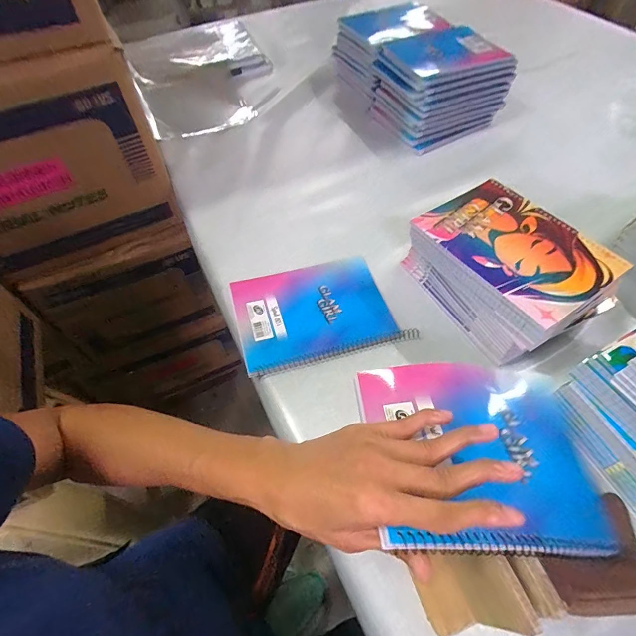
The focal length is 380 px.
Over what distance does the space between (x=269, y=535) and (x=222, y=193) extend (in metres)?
0.55

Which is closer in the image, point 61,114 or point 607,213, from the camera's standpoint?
point 61,114

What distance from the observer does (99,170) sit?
0.66 m

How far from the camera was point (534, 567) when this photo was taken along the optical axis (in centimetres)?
25.3

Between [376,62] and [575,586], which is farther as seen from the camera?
[376,62]

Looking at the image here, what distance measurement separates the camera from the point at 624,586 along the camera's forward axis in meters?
0.32

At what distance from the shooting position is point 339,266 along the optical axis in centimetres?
54.7

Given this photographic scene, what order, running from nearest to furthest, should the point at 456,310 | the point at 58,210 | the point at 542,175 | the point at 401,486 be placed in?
the point at 401,486
the point at 456,310
the point at 58,210
the point at 542,175

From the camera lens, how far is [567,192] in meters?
0.66

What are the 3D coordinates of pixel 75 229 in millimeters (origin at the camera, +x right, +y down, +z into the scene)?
(-422, -154, 653)

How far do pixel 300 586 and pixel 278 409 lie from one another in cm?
66.7

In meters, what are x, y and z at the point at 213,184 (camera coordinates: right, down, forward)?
(-0.198, -0.254, 0.713)

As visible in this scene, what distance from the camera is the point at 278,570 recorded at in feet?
1.75

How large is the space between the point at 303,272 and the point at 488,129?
52.7 centimetres

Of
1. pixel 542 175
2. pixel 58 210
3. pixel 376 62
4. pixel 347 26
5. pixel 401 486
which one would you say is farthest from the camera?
pixel 347 26

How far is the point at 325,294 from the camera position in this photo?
0.52m

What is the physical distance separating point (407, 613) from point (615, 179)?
0.77m

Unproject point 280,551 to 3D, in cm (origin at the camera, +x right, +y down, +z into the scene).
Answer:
(-5.3, 33.6, 54.0)

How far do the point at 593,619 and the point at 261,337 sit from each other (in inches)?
16.40

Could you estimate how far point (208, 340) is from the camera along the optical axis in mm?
1059

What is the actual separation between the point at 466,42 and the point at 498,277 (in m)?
0.62

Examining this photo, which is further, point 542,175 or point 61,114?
point 542,175

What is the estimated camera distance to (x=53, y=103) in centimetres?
49.7
